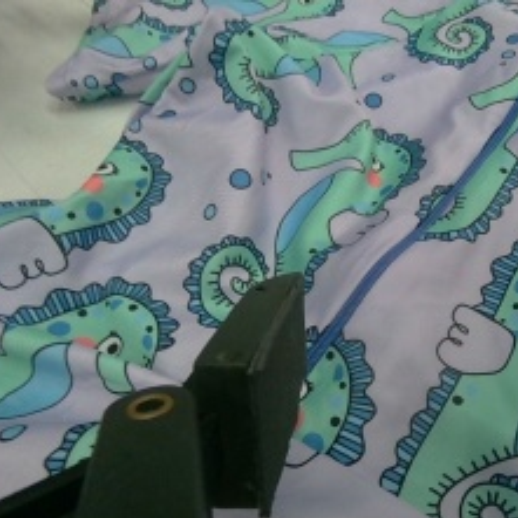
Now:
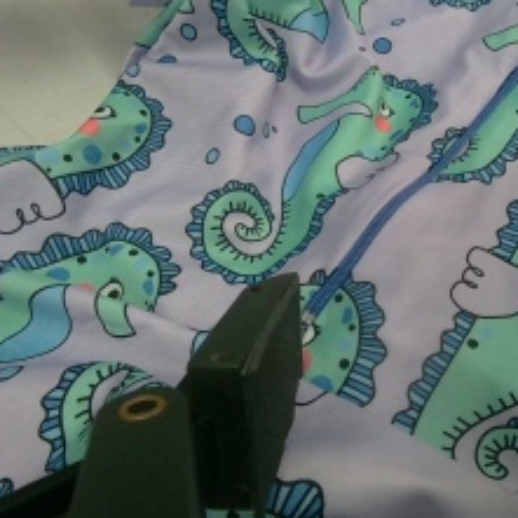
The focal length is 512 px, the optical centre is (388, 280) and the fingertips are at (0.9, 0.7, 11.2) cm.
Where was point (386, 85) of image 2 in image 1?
[377, 139]
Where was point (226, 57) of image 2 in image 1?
[221, 107]
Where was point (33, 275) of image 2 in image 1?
[36, 331]
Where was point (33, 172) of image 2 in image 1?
[38, 229]
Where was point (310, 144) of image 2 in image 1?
[304, 197]
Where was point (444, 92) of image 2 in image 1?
[432, 149]
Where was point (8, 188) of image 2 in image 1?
[13, 245]
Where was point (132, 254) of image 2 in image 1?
[131, 309]
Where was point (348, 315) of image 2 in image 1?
[338, 373]
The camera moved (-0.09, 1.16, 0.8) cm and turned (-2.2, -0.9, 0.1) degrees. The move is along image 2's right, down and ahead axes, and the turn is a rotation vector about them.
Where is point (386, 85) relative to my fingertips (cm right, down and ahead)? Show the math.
In image 1: (377, 139)
Lens distortion: small
With the camera's turn undone = (377, 139) rotated by (2.2, 0.9, -0.1) degrees = (385, 118)
Disparity in y = 118 - 85 = 33 px
Pixels from centre = 118 - 280 = -162 px
Depth = (focal length * move down - pixels from centre * move ahead) / disparity = (512 * 1.16 - (-162) * 0.8) / 33 = (593.92 - (-129.6)) / 33 = 723.52 / 33 = 21.9 cm
Right of the camera = (x - centre x) * depth / focal length = (386 - 388) * 21.9 / 512 = -0.1 cm
Down from the camera = (y - centre y) * depth / focal length = (85 - 280) * 21.9 / 512 = -8.3 cm
From the fingertips = (right, down, depth) - fingertips = (-0.1, -8.3, 21.9) - (0.9, 0.7, 11.2) = (-1.0, -9.0, 10.7) cm
Would closing now pinch that exact spot? no
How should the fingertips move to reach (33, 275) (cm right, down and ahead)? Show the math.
In image 1: (36, 331)
Lens distortion: small
With the camera's turn undone = (36, 331) rotated by (2.2, 0.9, -0.1) degrees = (49, 311)
Disparity in y = 311 - 275 = 36 px
Pixels from centre = 311 - 280 = 31 px
Depth = (focal length * move down - pixels from centre * move ahead) / disparity = (512 * 1.16 - 31 * 0.8) / 36 = (593.92 - 24.8) / 36 = 569.12 / 36 = 15.8 cm
Right of the camera ≈ -11.1 cm
Down from the camera ≈ -0.2 cm
From the fingertips = (right, down, depth) - fingertips = (-11.1, -0.2, 15.8) - (0.9, 0.7, 11.2) = (-12.0, -0.9, 4.6) cm
Would closing now pinch that exact spot? no
